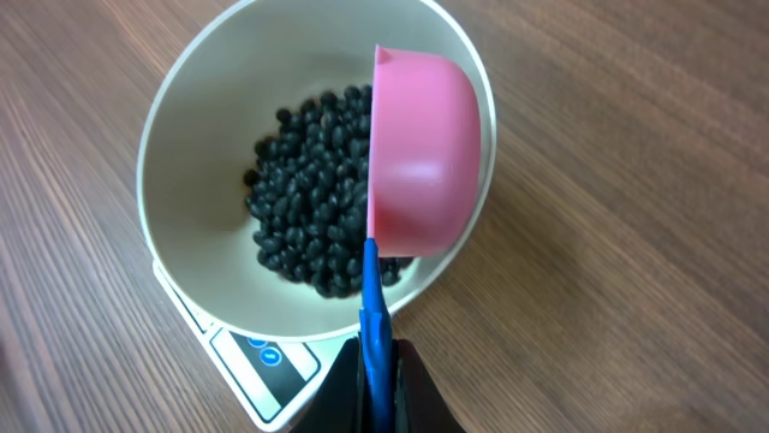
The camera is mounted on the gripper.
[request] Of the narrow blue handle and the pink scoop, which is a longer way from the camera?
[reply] pink scoop
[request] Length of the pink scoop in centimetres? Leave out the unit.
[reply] 7.0
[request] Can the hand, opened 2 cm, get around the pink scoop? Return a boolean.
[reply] false
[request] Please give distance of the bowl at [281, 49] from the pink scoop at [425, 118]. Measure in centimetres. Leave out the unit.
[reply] 13.0
